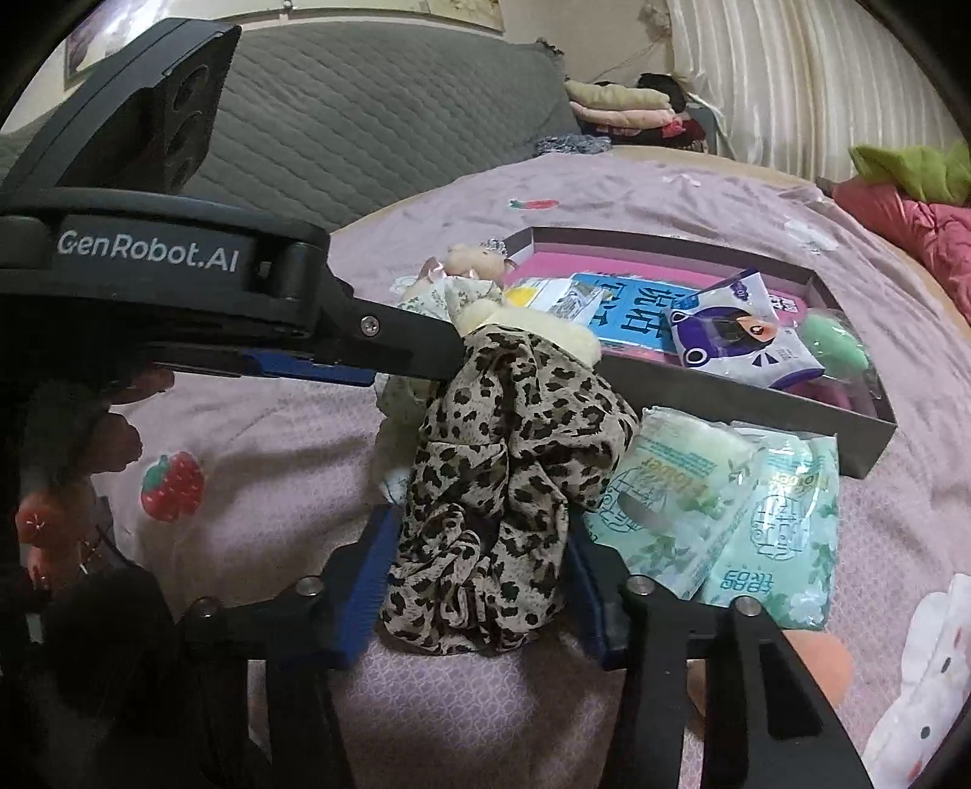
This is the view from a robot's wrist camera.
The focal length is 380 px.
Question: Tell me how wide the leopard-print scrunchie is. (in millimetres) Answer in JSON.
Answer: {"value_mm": 49}

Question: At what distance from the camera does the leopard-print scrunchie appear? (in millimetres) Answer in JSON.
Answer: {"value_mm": 109}

